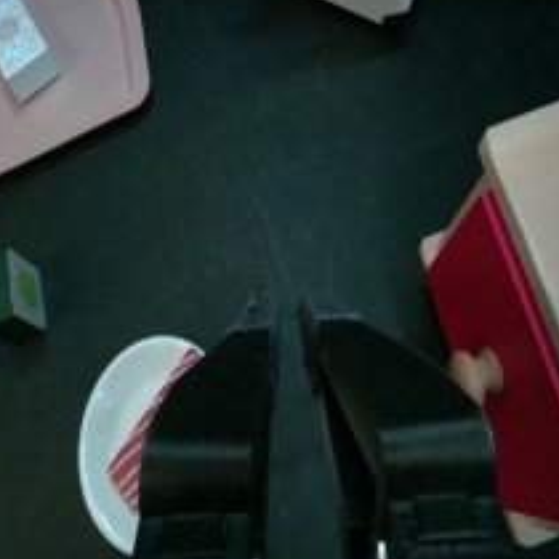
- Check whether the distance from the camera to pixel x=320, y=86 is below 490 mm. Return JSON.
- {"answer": true}
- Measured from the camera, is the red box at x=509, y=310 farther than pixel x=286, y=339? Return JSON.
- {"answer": false}
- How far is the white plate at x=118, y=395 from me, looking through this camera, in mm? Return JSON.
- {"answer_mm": 279}
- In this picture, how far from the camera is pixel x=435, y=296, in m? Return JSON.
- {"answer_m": 0.28}
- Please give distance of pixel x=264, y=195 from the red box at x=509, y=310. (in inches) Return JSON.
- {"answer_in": 7}
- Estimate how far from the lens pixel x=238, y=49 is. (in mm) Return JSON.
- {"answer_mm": 355}
